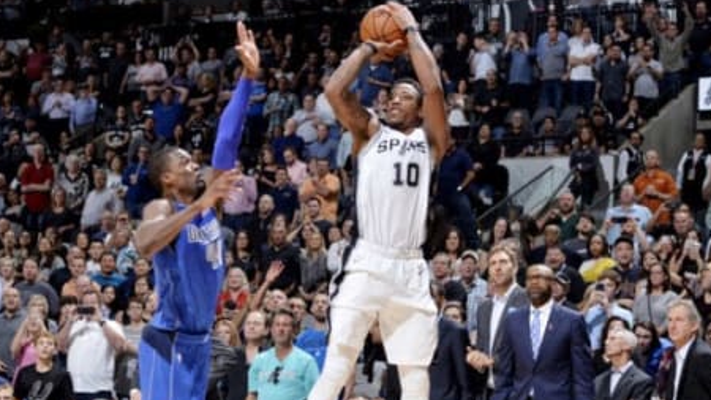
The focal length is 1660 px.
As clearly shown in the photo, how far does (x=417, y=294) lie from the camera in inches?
338

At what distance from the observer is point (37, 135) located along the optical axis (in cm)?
2414

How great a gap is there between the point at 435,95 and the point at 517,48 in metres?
12.2

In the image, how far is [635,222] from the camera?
16.3 metres

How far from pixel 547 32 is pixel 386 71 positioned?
2.14 meters

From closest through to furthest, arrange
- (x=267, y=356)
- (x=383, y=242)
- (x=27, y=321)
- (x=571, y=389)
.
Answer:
(x=383, y=242) < (x=571, y=389) < (x=267, y=356) < (x=27, y=321)

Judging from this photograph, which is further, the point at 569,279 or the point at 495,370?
the point at 569,279

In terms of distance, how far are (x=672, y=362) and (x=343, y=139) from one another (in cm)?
928

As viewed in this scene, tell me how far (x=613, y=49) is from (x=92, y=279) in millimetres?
6782

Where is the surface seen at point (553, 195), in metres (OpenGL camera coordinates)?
(2.27, 0.05, -18.95)

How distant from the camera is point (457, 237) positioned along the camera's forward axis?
16.6 m

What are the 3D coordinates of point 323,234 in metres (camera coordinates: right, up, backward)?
(-0.34, -0.37, -17.60)

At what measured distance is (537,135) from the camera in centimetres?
1980

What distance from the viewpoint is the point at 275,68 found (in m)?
23.3

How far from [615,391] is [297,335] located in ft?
11.0

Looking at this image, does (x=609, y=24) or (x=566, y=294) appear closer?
(x=566, y=294)

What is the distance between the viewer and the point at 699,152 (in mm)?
17591

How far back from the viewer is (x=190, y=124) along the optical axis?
2223 centimetres

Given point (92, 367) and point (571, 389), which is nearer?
point (571, 389)

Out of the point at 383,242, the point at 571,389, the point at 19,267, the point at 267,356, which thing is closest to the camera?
the point at 383,242

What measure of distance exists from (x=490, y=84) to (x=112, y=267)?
17.4ft

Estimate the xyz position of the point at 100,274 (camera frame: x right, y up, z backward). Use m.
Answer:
(-2.82, -0.82, -18.34)

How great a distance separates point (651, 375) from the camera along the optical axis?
13043mm
